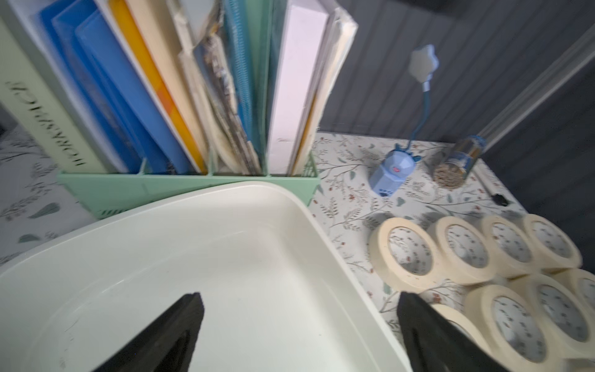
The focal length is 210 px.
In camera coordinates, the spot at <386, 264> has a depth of 329 mm.
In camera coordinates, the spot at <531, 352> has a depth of 326 mm.
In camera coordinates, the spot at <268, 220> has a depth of 325 mm.
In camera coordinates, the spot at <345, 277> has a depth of 247 mm.
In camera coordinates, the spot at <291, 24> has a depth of 210 mm.
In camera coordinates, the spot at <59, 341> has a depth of 224 mm.
